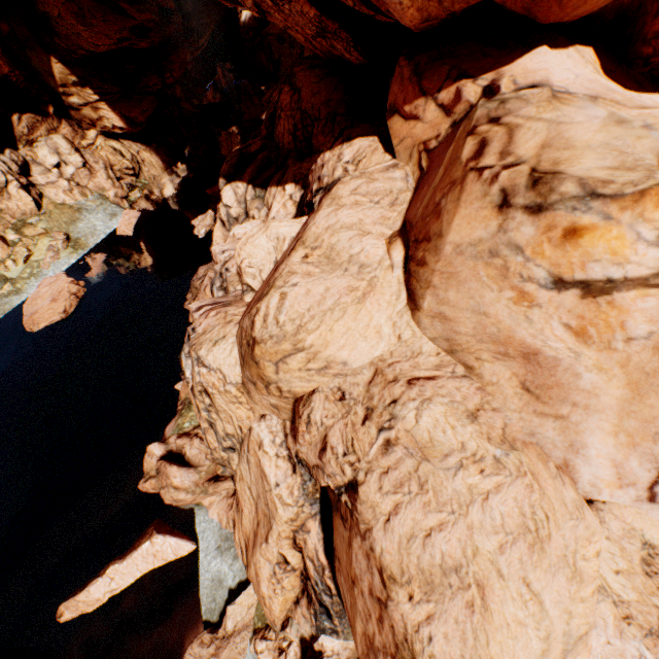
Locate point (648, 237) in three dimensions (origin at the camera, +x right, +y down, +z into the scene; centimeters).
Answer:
(453, -131, 469)

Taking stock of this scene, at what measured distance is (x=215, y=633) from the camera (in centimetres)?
1036

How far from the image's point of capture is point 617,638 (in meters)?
4.86

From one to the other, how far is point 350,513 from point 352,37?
15019 mm

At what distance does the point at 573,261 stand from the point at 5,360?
91.4ft

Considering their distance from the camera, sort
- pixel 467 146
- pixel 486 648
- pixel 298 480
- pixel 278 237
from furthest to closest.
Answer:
1. pixel 278 237
2. pixel 298 480
3. pixel 467 146
4. pixel 486 648

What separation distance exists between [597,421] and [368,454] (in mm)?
3786

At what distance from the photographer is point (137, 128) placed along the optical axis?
3120cm

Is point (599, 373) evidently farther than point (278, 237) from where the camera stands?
No

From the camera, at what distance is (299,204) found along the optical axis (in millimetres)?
15938

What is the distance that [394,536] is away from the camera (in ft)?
16.4

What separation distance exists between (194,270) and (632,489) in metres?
23.8

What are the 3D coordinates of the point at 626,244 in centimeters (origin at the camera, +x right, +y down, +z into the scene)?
(430, -123, 477)

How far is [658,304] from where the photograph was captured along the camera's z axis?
4680mm

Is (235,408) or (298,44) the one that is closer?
(235,408)

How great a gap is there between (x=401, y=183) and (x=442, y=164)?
4.99 ft

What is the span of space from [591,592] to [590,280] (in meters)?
4.36

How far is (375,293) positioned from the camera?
7531mm

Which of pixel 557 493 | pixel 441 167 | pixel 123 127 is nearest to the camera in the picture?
pixel 557 493

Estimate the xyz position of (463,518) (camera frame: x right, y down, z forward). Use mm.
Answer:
(1996, 2807, 4895)

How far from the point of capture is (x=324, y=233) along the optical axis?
8.47 metres

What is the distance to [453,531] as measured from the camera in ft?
15.9
